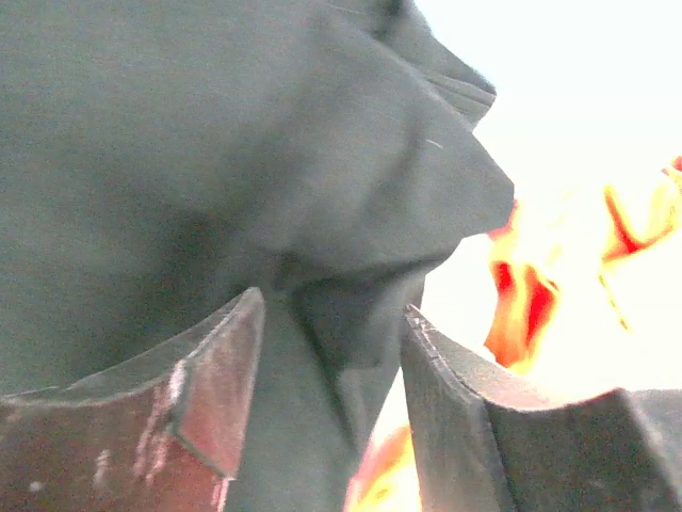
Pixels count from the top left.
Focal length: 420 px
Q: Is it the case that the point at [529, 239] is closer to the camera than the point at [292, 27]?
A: no
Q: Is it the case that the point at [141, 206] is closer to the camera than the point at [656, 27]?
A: yes
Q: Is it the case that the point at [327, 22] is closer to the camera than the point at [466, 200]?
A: yes
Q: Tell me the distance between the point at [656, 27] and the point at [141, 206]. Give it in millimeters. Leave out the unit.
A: 341
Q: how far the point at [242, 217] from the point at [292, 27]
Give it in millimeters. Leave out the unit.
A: 67
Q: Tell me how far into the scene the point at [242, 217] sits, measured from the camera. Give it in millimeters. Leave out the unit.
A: 147
